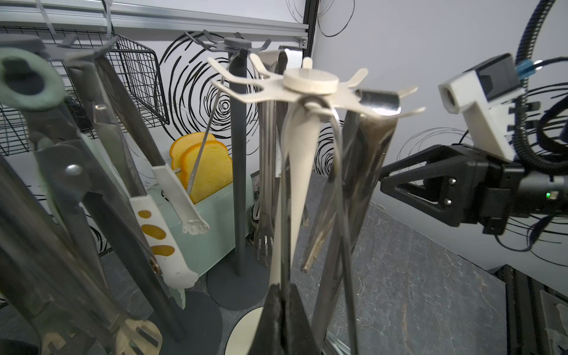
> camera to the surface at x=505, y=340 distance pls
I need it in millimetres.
The distance between the lens and the surface at x=505, y=340 is 389 millimetres.
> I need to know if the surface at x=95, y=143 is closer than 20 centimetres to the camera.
Yes
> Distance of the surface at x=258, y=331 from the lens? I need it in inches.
The distance between the lens and the surface at x=258, y=331 is 2.6 inches.
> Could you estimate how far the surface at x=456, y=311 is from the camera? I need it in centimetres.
From the lens, the surface at x=456, y=311 is about 42.2 centimetres away.
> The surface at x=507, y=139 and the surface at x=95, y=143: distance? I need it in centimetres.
The estimated distance from the surface at x=95, y=143 to the surface at x=507, y=139 is 32.3 centimetres.
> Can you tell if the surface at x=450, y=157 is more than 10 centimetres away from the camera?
Yes
